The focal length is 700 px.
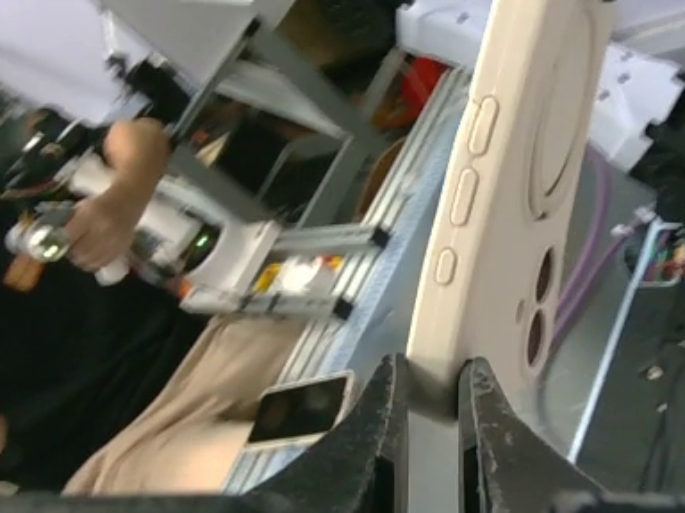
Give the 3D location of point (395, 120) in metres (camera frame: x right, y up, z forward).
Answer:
(0.219, 0.553, 2.861)

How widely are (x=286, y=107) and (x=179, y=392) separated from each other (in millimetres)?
1707

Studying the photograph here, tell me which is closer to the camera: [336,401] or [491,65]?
[491,65]

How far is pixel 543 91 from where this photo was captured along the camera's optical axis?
14.1 centimetres

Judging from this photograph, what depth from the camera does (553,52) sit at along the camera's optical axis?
0.457ft

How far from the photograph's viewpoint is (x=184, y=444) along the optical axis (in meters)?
0.998

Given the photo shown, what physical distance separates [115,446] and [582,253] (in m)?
0.752

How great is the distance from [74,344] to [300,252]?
35.4 centimetres

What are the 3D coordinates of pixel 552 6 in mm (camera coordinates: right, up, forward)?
(39, 47, 129)

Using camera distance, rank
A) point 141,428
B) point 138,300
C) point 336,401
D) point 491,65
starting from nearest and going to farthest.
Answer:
point 491,65
point 336,401
point 141,428
point 138,300

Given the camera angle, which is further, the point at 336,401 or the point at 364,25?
the point at 336,401

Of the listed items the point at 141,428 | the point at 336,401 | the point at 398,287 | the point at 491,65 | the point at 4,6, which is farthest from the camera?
the point at 4,6

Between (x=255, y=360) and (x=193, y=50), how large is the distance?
4.609ft

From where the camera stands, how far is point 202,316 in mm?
1215

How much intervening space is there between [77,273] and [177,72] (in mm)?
1315

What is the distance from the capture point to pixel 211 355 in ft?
3.832

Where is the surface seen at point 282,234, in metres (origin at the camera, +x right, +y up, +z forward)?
(-0.089, 0.033, 1.101)

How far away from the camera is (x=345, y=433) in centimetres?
9.8

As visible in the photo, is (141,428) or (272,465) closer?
(272,465)

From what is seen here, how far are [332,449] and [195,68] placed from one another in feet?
7.459

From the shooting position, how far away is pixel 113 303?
43.74 inches

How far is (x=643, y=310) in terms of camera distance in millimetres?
550

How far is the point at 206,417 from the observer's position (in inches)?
43.23
